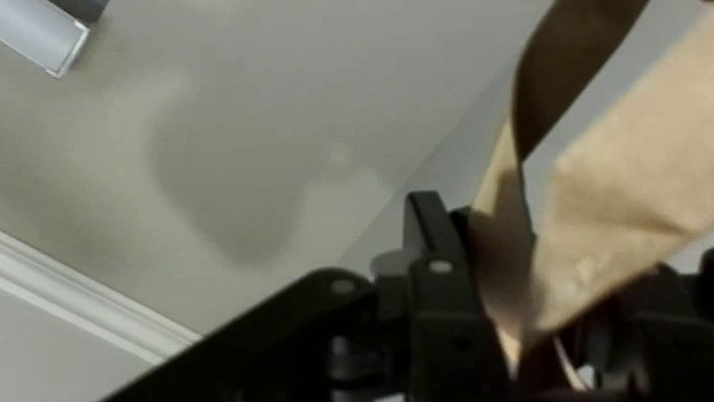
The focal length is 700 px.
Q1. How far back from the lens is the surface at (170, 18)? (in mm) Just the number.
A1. 1072

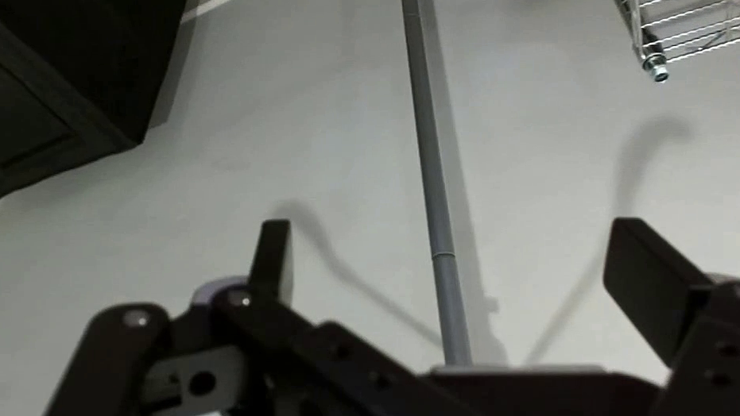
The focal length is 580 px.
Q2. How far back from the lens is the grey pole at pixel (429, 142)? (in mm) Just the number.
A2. 790

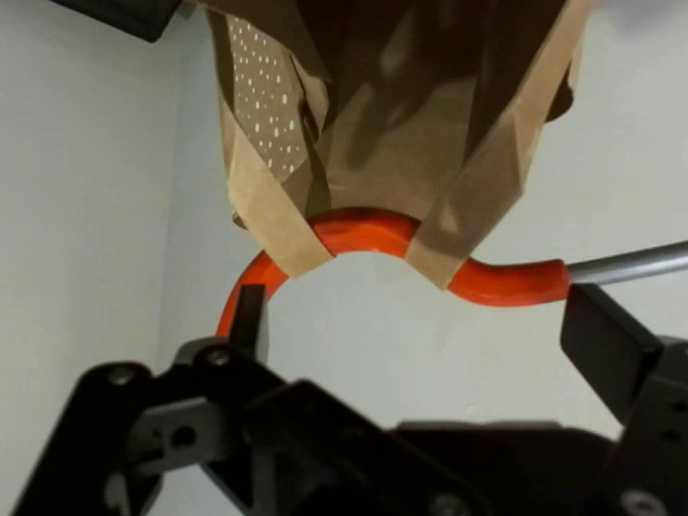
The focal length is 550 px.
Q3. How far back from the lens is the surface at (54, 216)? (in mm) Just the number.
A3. 1150

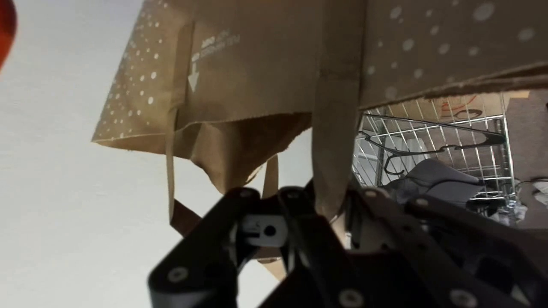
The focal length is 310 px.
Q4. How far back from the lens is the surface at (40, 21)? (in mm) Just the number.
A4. 451

